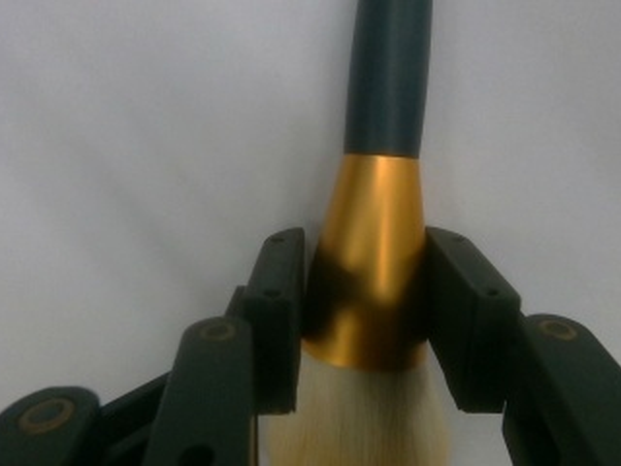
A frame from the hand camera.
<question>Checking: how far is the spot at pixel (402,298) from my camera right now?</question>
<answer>3.3 inches</answer>
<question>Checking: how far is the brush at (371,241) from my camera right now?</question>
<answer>3.3 inches</answer>
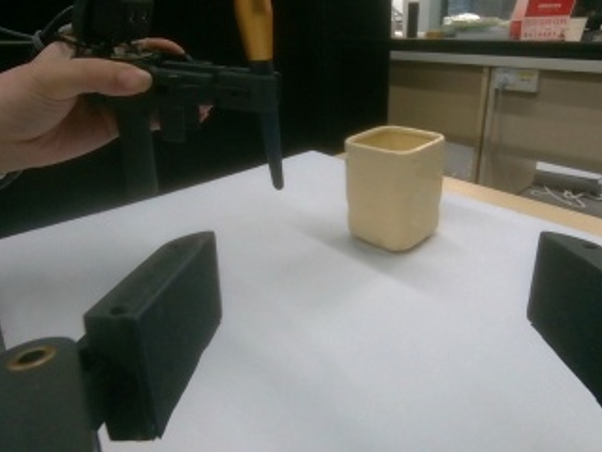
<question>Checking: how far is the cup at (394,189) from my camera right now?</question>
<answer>14.9 inches</answer>
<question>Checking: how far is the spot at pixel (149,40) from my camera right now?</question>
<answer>13.0 inches</answer>
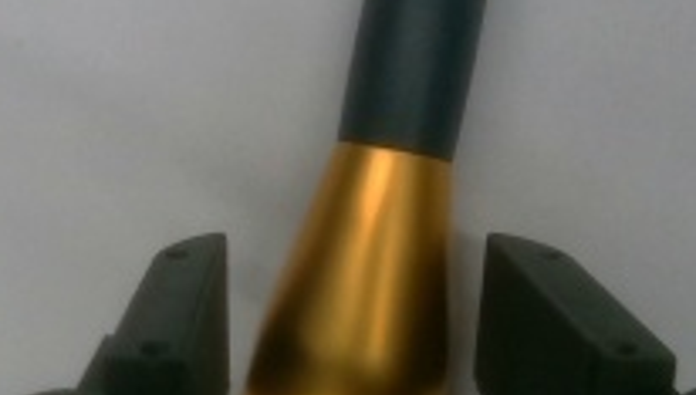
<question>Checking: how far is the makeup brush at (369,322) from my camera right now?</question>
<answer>3.3 inches</answer>
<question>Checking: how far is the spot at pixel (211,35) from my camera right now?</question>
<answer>4.8 inches</answer>
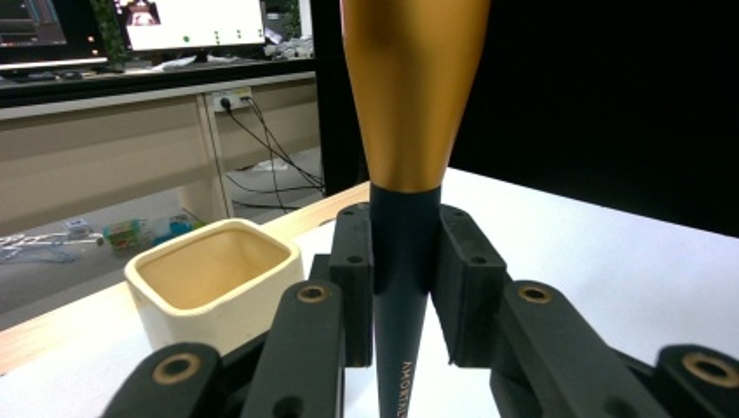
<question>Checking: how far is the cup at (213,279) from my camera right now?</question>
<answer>10.4 inches</answer>
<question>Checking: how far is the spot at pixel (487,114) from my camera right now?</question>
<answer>44.1 inches</answer>
